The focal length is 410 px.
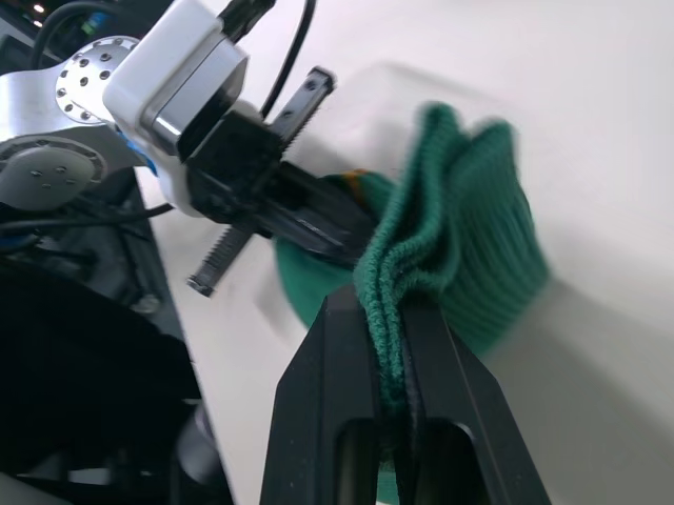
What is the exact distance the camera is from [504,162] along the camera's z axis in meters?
0.10

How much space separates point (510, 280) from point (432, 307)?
66 millimetres

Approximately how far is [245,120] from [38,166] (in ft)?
0.41

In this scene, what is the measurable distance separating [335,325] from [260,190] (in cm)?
11.6

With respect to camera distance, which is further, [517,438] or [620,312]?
[620,312]

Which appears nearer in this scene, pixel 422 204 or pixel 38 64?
pixel 422 204

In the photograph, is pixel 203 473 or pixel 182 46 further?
pixel 203 473

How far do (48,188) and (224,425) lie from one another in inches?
6.43

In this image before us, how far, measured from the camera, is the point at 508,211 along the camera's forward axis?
10.9 cm

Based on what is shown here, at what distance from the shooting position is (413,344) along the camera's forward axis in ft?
0.21

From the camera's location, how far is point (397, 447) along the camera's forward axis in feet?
0.21

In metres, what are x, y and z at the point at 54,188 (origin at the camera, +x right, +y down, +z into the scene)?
(-0.158, -0.037, 0.231)

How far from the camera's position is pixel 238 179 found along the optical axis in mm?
167

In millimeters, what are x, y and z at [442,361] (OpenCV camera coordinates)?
(17, 16, 63)

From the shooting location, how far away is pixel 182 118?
127 millimetres

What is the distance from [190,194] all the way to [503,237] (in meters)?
0.14

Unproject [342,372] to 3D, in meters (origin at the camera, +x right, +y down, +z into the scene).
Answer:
(0.001, 0.018, 0.062)

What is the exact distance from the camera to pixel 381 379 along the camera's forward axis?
65mm

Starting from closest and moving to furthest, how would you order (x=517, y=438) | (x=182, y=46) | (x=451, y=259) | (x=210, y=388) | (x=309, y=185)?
(x=517, y=438) → (x=451, y=259) → (x=182, y=46) → (x=309, y=185) → (x=210, y=388)

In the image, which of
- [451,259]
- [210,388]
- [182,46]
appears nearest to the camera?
[451,259]

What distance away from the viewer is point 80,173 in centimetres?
23.0

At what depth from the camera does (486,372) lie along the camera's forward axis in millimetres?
64

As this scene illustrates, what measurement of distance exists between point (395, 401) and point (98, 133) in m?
0.22
